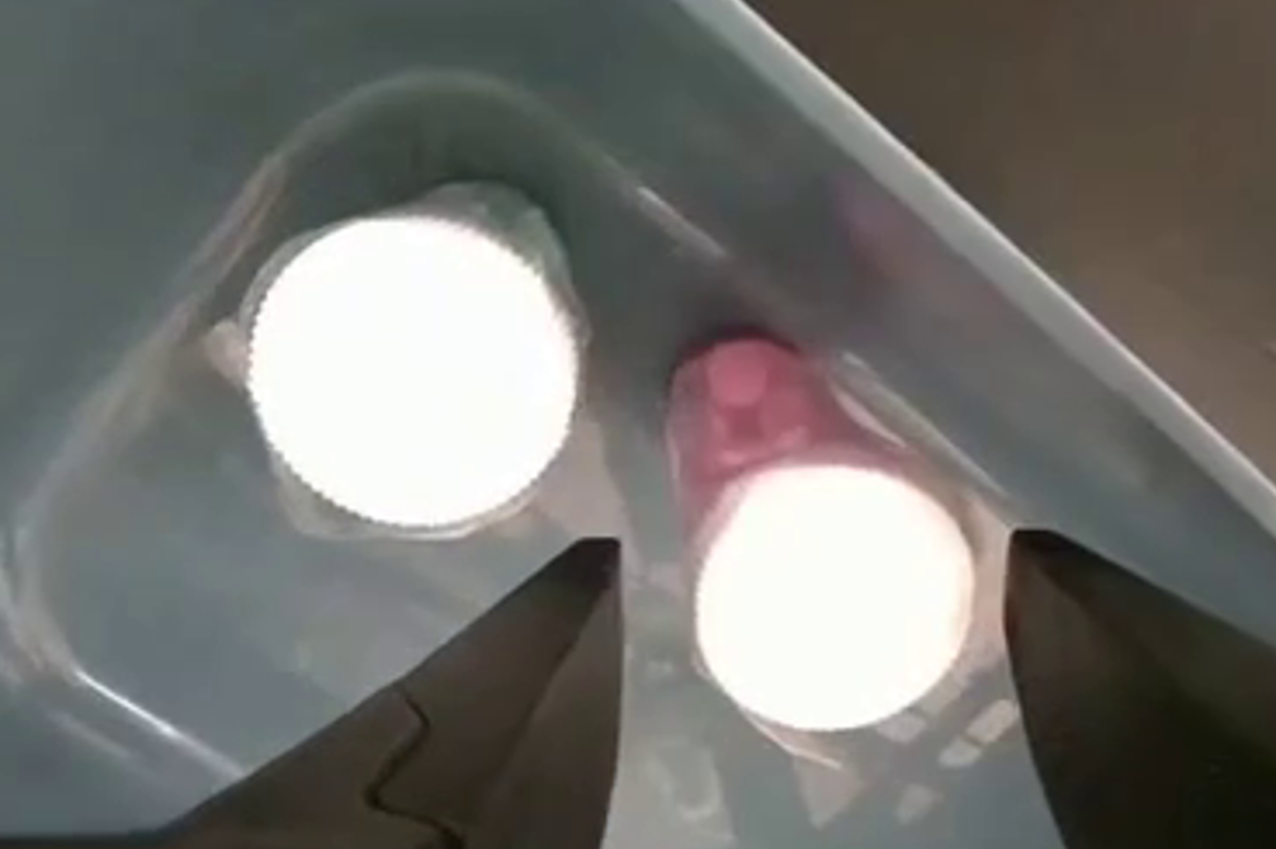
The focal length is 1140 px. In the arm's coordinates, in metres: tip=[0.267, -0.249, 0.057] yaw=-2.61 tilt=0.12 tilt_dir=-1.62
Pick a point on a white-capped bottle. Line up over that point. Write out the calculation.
White-capped bottle: pixel (833, 590)
Going straight down, the gripper lands at: (838, 597)
Error right in the picture: about 0.000 m
Error up in the picture: about 0.001 m
Picture right, in the arm's axes = (cos(yaw), sin(yaw)) = (cos(-2.61), sin(-2.61)) = (-0.862, -0.507)
Picture up, in the arm's axes = (-sin(yaw), cos(yaw)) = (0.507, -0.862)
Move = error right * picture right + error up * picture up = 0.000 * (-0.862, -0.507) + 0.001 * (0.507, -0.862) = (0.001, -0.001) m
New position = tip + move = (0.267, -0.249) + (0.001, -0.001) = (0.268, -0.250) m
Distance to move = sqrt(0.001^2 + (-0.001)^2) = 0.001 m
Lined up to begin with (within 0.02 m)? 0.001 < 0.02, so yes
